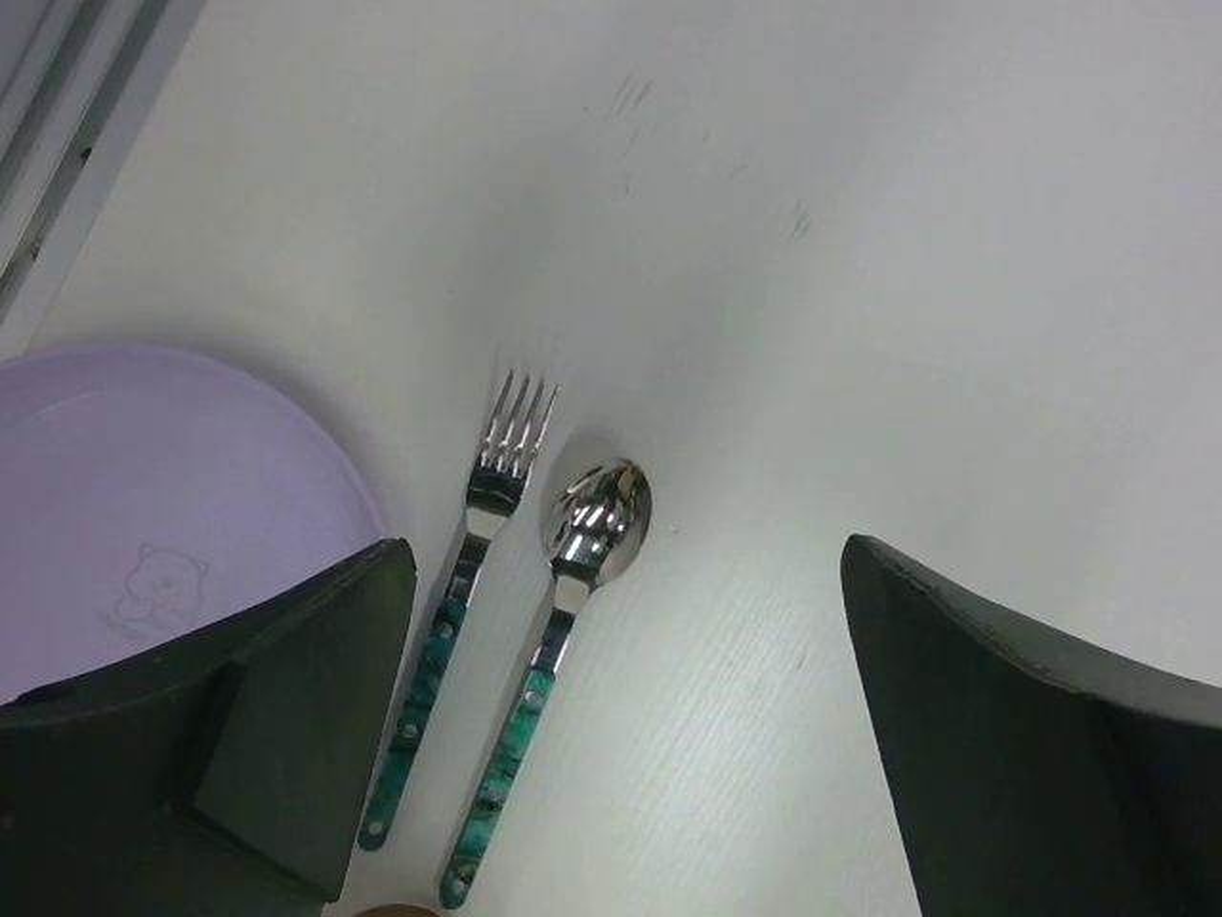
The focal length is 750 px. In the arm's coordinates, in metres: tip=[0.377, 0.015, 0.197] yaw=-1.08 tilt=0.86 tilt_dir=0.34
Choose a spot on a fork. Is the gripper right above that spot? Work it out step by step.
Fork: pixel (461, 575)
Spot straight below the gripper: (561, 495)
Offset right in the image ≈ -0.043 m
Offset up in the image ≈ -0.034 m
Image right, in the arm's axes = (cos(yaw), sin(yaw)) = (cos(-1.08), sin(-1.08)) = (0.471, -0.882)
Image up, in the arm's axes = (-sin(yaw), cos(yaw)) = (0.882, 0.471)
Move = offset right × image right + offset up × image up = -0.043 × (0.471, -0.882) + (-0.034) × (0.882, 0.471) = (-0.050, 0.022) m
New position = tip + move = (0.377, 0.015) + (-0.050, 0.022) = (0.327, 0.037) m
Distance to move = √((-0.050)² + 0.022²) = 0.055 m
Lined up (within 0.02 m)? 0.055 ≥ 0.02, so no
